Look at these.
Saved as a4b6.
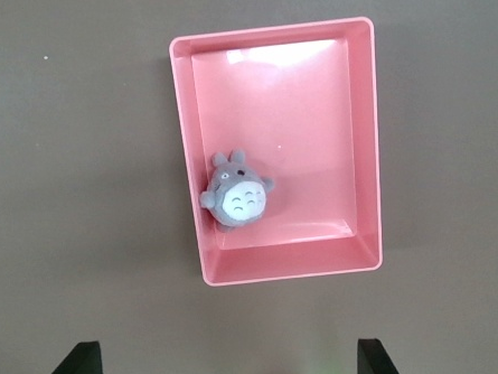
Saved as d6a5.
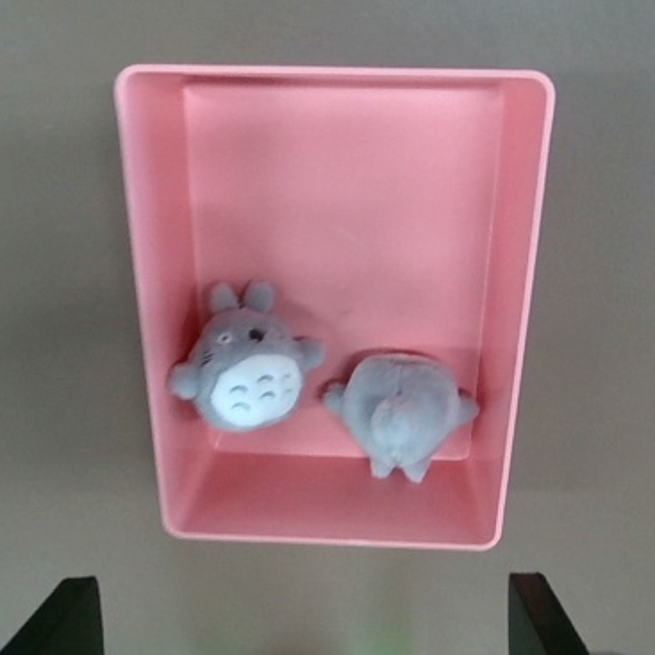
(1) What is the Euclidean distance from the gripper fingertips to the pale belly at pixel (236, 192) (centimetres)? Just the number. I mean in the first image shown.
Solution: 42.0
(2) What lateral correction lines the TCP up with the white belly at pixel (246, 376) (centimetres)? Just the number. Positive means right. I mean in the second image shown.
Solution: -5.7
